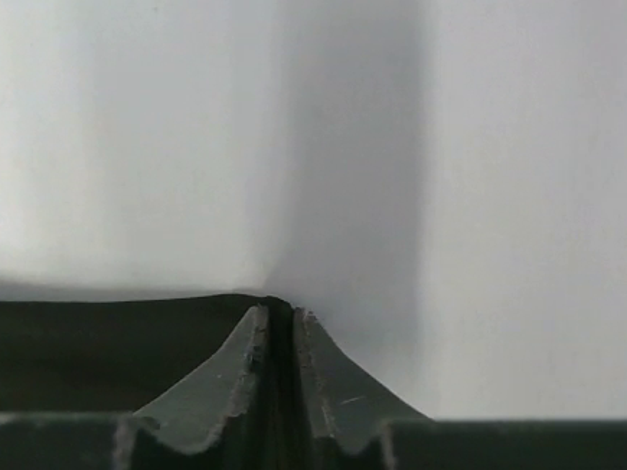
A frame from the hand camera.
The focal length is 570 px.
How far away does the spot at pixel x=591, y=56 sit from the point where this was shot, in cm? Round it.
13 cm or so.
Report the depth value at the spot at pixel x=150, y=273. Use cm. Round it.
Roughly 16 cm from the viewpoint.
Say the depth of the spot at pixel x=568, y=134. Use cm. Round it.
Looks like 14 cm.
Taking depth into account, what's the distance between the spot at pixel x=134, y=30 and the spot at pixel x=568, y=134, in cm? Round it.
11 cm or so.
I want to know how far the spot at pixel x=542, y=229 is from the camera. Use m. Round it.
I'd say 0.14 m.
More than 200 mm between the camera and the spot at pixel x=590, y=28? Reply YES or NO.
NO
